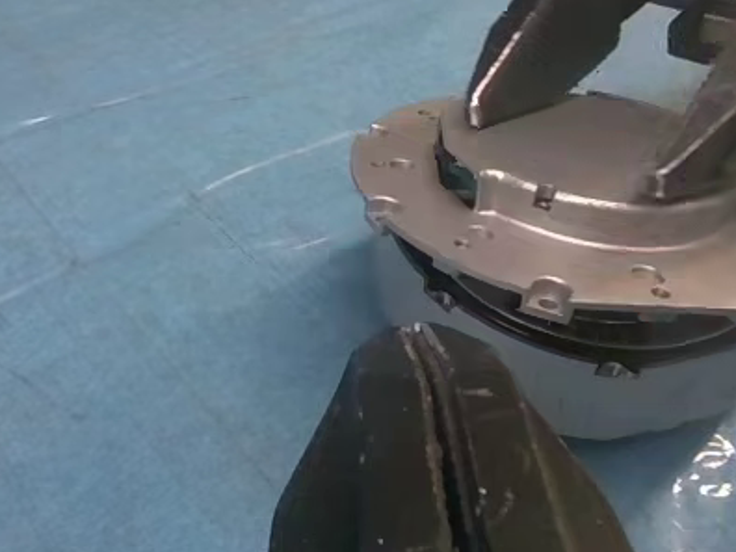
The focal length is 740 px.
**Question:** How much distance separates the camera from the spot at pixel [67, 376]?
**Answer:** 0.166 metres

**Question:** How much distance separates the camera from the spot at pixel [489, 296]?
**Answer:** 0.134 metres

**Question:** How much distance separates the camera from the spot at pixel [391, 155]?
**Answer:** 0.156 metres

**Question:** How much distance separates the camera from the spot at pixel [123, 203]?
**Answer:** 0.210 metres

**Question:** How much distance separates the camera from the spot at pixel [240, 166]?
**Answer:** 0.226 metres

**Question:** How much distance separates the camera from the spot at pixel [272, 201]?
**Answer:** 0.215 metres

